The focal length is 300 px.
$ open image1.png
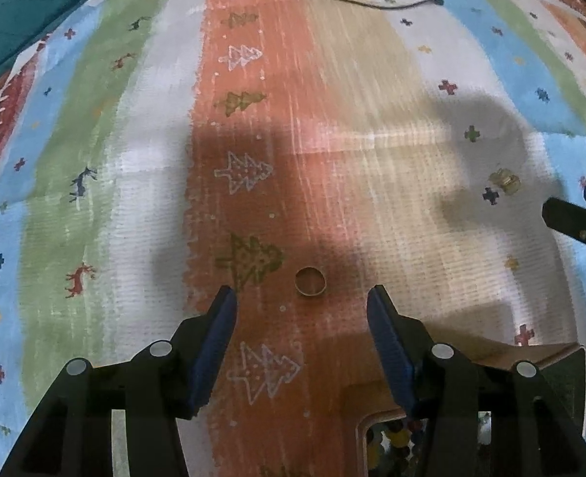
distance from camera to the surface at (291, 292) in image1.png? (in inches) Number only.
7.1
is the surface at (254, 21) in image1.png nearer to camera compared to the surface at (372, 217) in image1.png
no
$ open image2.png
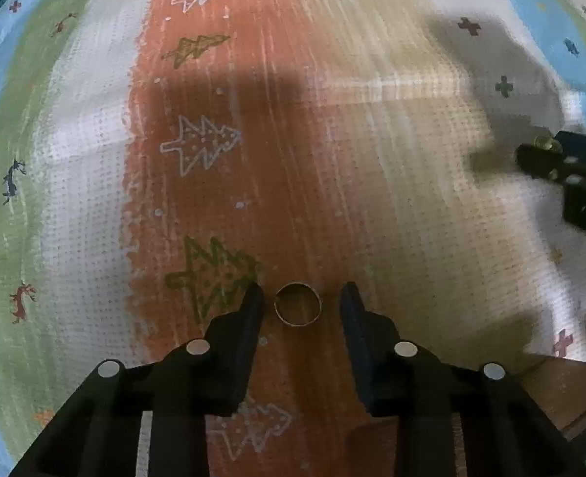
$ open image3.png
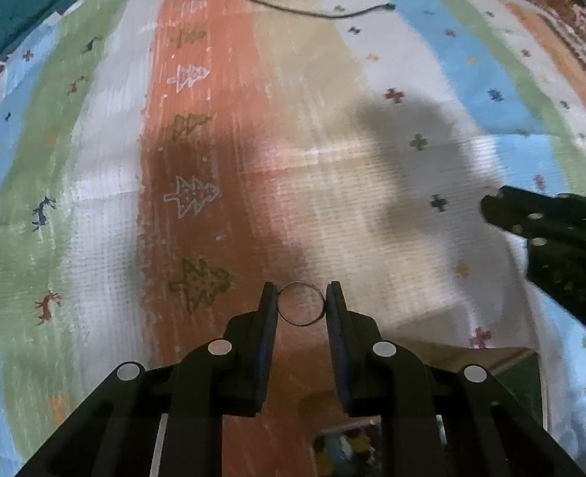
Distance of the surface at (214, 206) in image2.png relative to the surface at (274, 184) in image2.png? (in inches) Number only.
1.1
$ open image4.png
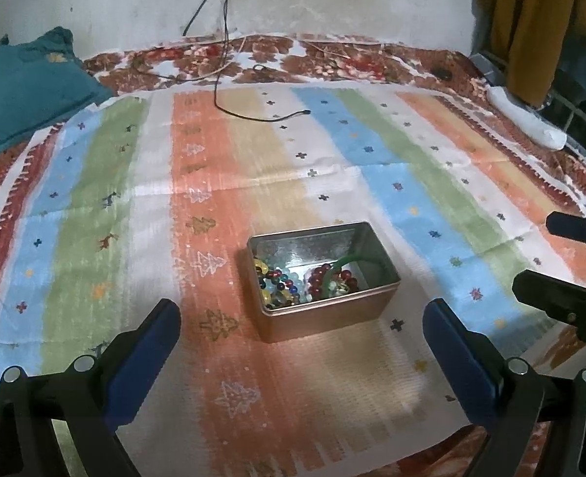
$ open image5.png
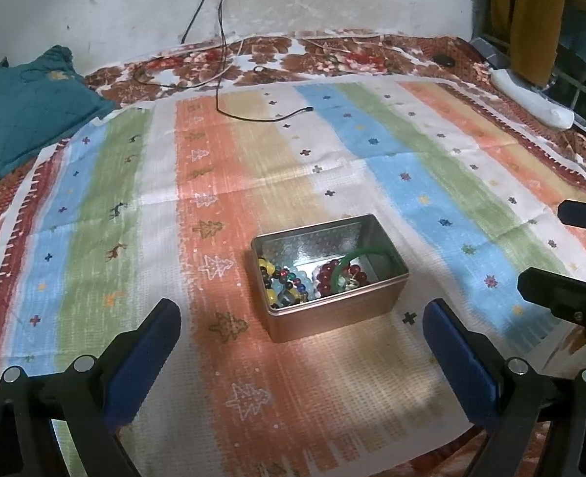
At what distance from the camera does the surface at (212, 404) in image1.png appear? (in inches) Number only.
6.1
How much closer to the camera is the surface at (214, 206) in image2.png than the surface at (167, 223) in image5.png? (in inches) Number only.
10.4
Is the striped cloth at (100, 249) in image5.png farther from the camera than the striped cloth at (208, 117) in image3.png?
yes
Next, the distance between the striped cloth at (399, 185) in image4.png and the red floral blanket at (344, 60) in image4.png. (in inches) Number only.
26.5
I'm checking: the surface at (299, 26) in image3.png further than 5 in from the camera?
yes
